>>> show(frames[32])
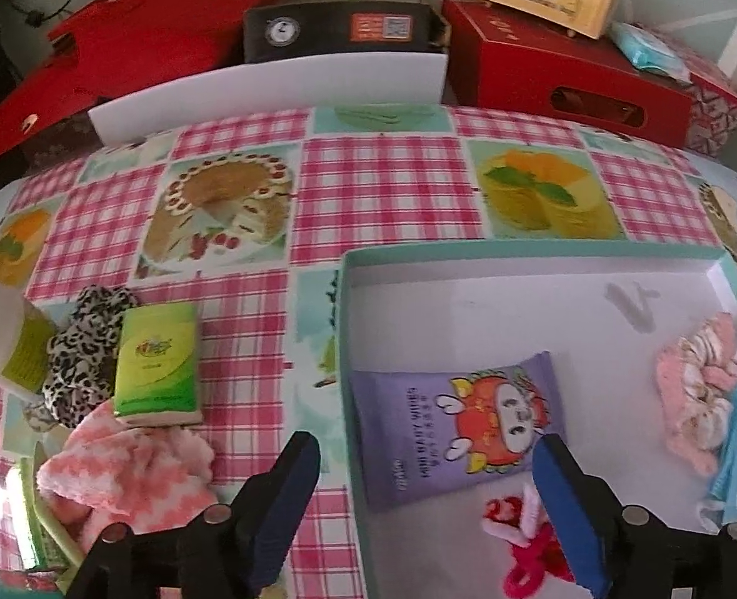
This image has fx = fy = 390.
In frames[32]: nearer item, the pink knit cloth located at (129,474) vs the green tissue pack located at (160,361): pink knit cloth
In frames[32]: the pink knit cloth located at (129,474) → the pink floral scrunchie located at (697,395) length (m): 0.297
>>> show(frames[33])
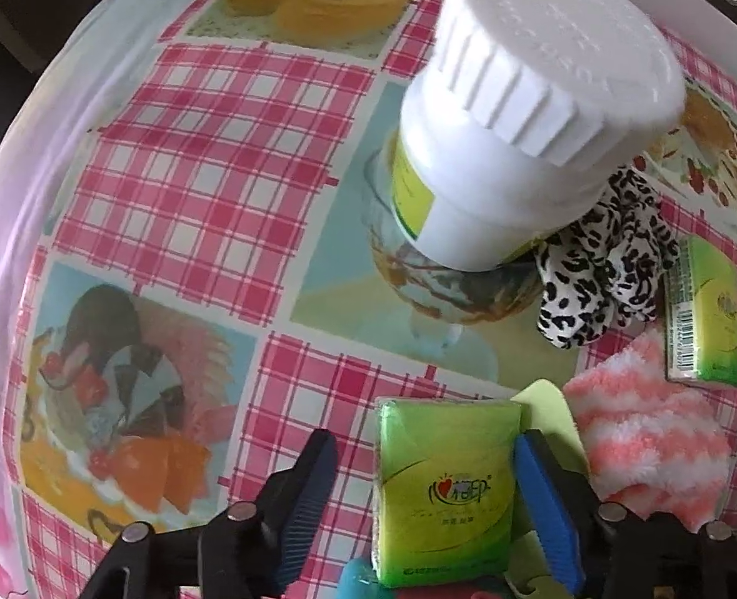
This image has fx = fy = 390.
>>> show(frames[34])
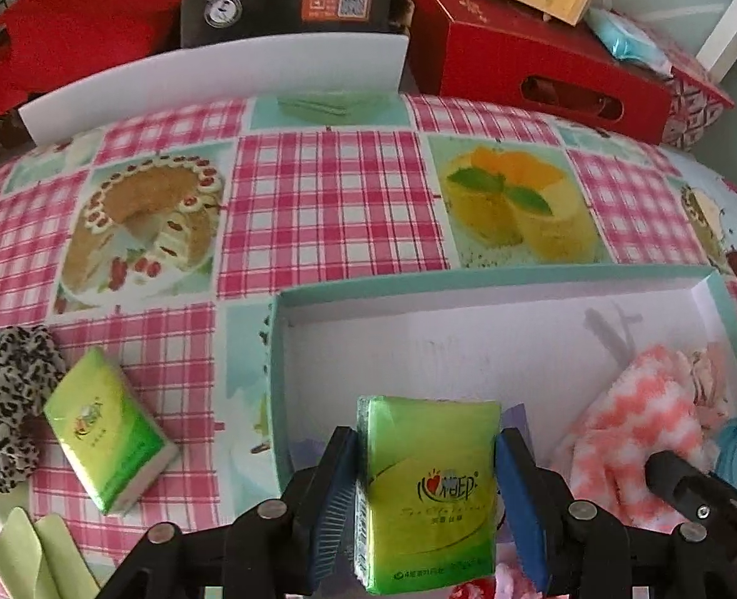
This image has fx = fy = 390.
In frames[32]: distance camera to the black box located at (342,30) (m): 0.307
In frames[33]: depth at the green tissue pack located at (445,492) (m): 0.106
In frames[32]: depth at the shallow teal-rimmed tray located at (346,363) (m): 0.173
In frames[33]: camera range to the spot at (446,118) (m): 0.071
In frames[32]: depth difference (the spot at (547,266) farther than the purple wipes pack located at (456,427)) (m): 0.054
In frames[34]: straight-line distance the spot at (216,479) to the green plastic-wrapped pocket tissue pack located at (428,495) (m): 0.098
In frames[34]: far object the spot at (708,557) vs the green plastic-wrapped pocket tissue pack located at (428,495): green plastic-wrapped pocket tissue pack located at (428,495)
